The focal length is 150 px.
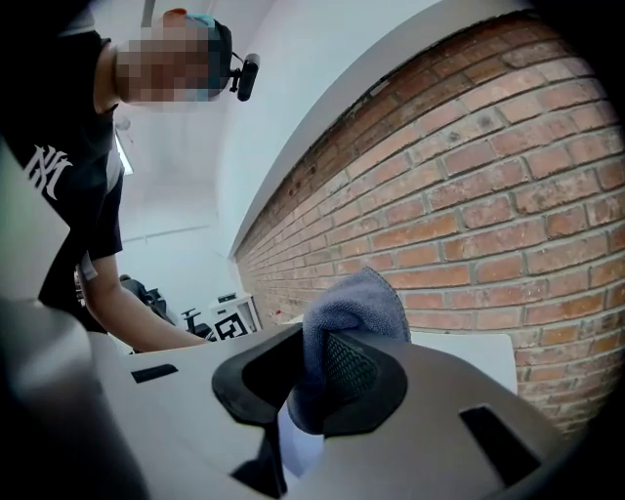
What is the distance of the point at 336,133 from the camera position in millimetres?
430

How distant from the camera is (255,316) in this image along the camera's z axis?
71.92 inches

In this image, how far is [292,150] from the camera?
1.580 ft

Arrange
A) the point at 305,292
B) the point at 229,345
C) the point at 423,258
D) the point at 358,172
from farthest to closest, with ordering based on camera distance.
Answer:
the point at 305,292, the point at 358,172, the point at 423,258, the point at 229,345

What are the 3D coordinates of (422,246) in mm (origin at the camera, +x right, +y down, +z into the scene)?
(267, -9, 309)

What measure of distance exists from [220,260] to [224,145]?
1804mm

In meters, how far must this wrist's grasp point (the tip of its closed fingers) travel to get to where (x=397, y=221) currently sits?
0.36

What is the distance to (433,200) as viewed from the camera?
0.888 ft

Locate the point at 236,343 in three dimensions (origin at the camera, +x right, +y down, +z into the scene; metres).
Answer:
(-0.042, 0.051, 0.068)

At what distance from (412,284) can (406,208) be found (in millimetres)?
198

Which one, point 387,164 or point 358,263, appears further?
point 358,263

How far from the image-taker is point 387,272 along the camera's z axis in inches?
15.61

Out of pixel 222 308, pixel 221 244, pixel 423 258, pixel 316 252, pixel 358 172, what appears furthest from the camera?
pixel 221 244

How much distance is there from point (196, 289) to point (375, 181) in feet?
9.19

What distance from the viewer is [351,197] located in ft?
1.48

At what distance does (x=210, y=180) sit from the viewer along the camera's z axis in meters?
2.46

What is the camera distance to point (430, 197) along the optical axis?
0.27 metres

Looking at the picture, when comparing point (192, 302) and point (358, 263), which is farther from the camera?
point (192, 302)

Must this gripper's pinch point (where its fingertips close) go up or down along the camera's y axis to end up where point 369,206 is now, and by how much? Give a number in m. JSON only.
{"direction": "up", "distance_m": 0.181}

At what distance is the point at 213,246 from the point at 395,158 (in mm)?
2810

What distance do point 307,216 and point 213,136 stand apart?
2280 millimetres

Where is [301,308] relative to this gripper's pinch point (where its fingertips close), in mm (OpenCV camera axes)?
(-58, 293, 738)

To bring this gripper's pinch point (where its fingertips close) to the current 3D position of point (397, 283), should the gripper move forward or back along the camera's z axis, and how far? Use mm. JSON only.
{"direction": "forward", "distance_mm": 266}

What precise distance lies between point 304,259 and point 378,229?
413mm

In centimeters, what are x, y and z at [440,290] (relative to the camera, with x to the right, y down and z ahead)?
(31.0, 9.7, 28.2)

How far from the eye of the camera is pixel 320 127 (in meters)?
0.40

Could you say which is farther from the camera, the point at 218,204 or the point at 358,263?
the point at 218,204
